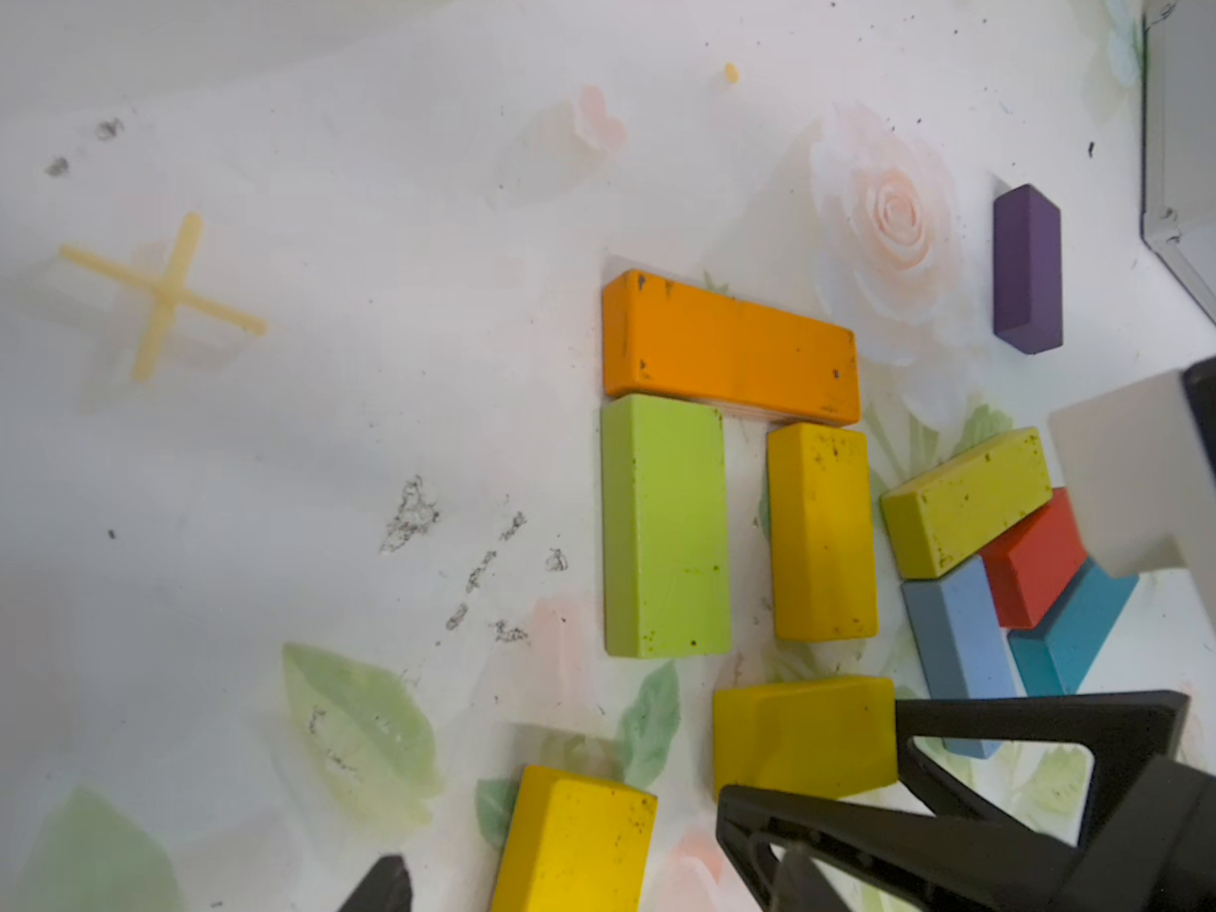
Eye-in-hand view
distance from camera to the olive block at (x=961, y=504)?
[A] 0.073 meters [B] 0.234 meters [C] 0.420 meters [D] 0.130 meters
[B]
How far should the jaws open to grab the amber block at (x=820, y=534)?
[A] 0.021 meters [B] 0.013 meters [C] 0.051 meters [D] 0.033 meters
[D]
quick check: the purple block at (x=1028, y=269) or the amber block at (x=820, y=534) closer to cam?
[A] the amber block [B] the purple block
[A]
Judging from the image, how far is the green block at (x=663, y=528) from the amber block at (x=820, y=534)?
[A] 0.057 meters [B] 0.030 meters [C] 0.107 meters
[A]
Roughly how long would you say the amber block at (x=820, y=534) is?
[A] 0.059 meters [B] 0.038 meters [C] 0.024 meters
[A]
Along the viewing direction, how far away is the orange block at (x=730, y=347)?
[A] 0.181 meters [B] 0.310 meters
[A]
